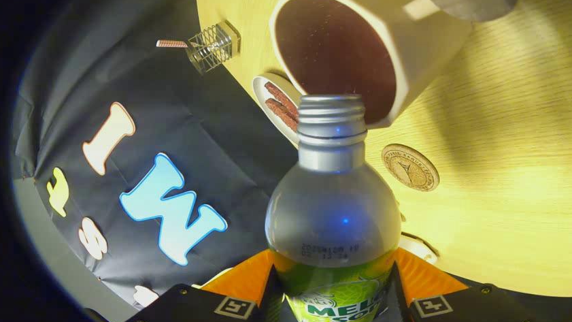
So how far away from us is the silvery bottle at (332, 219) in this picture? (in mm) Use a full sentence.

In this image, the depth of the silvery bottle at (332, 219) is roughly 78 mm.

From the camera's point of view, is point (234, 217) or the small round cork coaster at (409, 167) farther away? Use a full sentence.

Ranking the small round cork coaster at (409, 167) and point (234, 217) by depth, the farther comes out as point (234, 217).

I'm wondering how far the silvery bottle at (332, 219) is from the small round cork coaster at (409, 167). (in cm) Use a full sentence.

The small round cork coaster at (409, 167) and the silvery bottle at (332, 219) are 25.6 cm apart.

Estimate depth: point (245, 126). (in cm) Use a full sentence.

Point (245, 126) is at a depth of 68.4 cm.

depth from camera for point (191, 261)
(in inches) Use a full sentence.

From where the picture was taken, point (191, 261) is about 25.8 in away.

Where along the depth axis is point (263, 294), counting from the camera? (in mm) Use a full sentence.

The distance from the camera to point (263, 294) is 87 mm.

